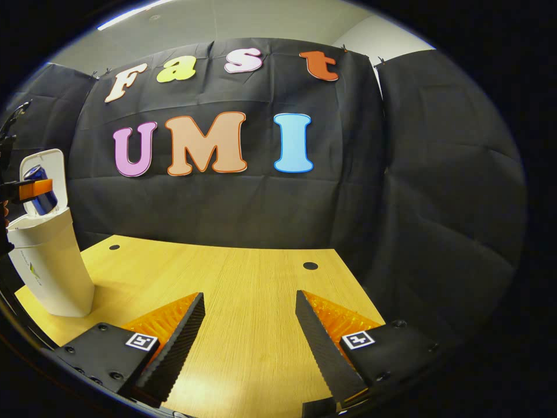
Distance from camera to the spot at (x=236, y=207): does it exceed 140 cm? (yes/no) no
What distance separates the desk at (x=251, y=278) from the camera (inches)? around 20.4 in
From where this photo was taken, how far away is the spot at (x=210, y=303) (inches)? around 15.0 in
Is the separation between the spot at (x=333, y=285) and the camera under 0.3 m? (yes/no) no
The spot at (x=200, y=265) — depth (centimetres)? around 56.3 cm
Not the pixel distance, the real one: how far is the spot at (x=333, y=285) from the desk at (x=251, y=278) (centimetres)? around 24.7 cm
